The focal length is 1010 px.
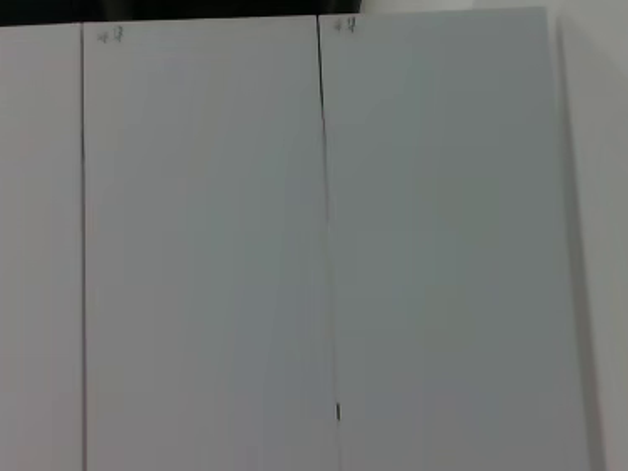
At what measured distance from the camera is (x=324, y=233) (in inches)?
56.16

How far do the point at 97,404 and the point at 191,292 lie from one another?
0.192 meters

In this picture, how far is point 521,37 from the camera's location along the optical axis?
1.487m

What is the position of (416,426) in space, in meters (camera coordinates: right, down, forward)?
(0.136, 0.255, 1.339)

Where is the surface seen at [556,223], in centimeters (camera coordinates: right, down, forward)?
(34.1, -1.7, 140.2)

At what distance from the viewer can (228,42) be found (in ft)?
5.009

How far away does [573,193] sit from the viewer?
138.0 cm

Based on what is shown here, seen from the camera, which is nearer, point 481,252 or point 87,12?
point 481,252

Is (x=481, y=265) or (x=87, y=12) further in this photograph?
(x=87, y=12)

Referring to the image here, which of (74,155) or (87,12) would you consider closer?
(74,155)

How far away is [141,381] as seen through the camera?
138.7 cm

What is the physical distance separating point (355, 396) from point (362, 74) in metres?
0.474

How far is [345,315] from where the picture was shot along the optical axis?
139.0 cm

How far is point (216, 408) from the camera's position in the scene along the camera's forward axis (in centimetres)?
136.8

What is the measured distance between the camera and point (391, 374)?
136.2 centimetres

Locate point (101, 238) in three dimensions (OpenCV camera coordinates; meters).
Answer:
(-0.293, 0.005, 1.443)

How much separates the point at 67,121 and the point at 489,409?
720 millimetres

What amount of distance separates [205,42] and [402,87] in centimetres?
30.0

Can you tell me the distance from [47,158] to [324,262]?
416mm

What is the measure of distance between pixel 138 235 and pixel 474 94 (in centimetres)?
52.0

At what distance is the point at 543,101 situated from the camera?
1451 millimetres
